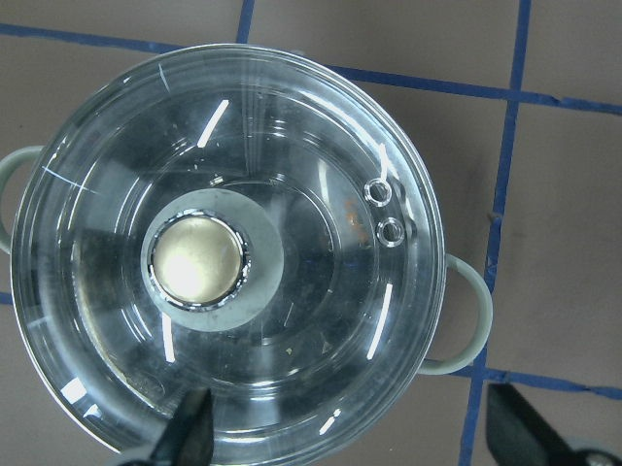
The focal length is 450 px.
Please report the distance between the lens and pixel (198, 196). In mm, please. Estimated at 219 mm.
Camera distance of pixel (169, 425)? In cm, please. Pixel (169, 425) sits about 12.1 cm away.
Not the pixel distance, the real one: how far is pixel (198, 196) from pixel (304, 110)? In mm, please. Around 94 mm, point to point.
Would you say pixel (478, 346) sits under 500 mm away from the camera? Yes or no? yes
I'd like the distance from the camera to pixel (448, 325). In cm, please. Depth: 37.6 cm.
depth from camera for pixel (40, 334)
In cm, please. The depth is 25.0 cm.
